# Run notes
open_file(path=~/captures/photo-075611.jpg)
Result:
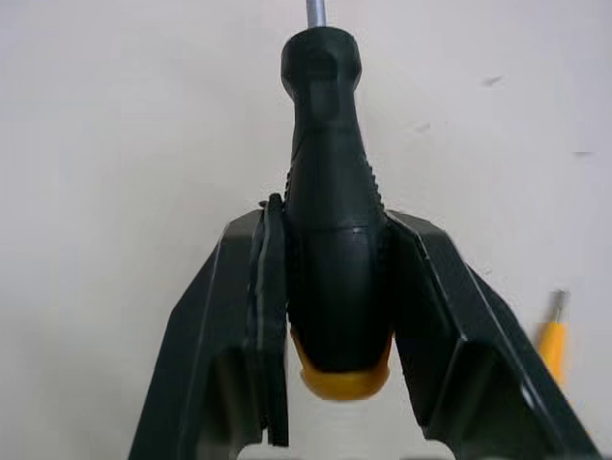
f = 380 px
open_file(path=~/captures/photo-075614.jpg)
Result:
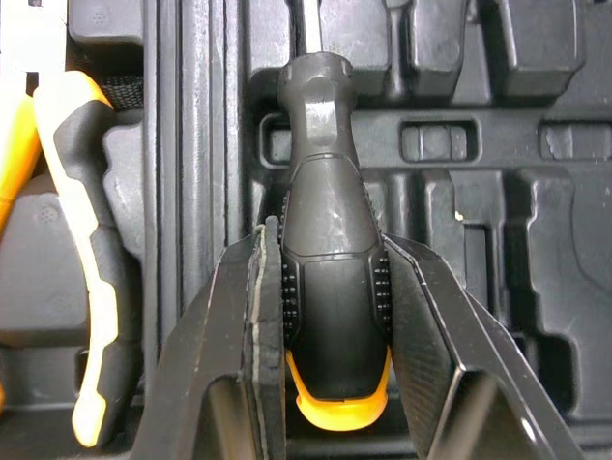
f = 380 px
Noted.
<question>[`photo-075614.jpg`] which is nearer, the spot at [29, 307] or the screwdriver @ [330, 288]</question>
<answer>The screwdriver @ [330, 288]</answer>
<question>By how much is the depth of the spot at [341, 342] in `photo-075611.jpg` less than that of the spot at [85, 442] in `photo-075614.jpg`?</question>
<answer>25 mm</answer>
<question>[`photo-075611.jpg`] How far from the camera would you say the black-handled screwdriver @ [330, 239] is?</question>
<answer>~76 mm</answer>
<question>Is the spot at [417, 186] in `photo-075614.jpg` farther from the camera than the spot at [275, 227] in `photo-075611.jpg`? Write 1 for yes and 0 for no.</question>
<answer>1</answer>
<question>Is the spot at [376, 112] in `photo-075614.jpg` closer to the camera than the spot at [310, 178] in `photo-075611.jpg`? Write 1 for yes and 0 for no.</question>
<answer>0</answer>
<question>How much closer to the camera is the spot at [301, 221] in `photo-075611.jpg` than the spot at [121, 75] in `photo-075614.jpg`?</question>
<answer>39 mm</answer>
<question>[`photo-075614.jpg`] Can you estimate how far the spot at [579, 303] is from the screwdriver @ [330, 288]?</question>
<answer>~82 mm</answer>
